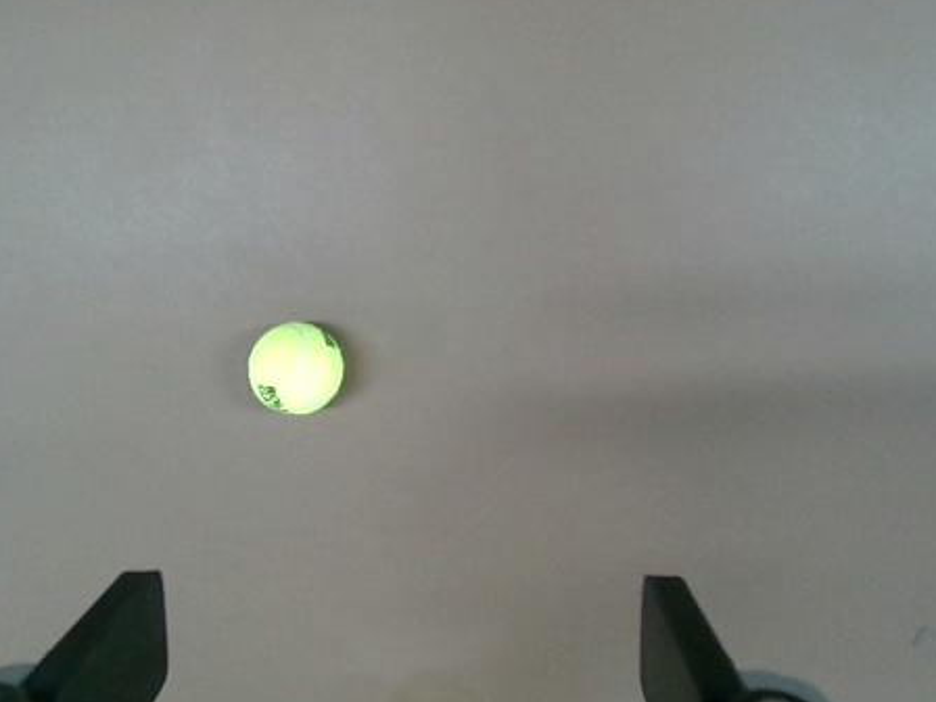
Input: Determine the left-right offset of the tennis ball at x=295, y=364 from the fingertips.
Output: 10.3 centimetres left
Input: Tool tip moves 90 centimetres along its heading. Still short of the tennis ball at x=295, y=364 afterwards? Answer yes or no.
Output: no
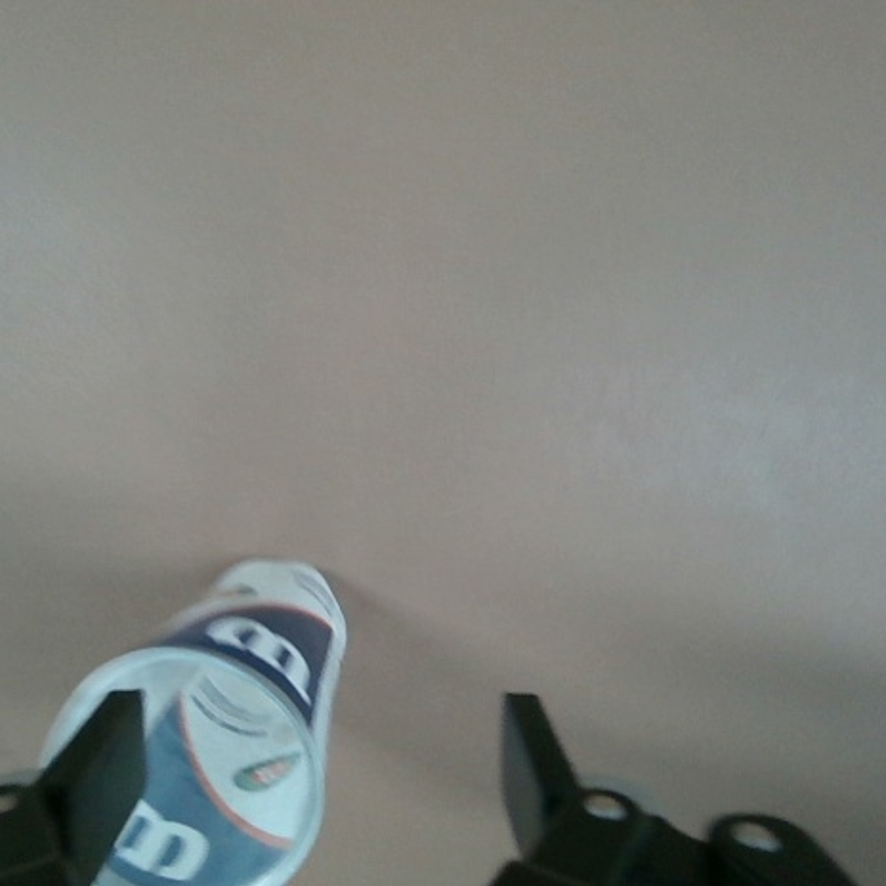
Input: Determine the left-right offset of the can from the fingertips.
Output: 2.7 centimetres left
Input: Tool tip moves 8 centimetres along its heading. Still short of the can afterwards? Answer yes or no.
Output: no
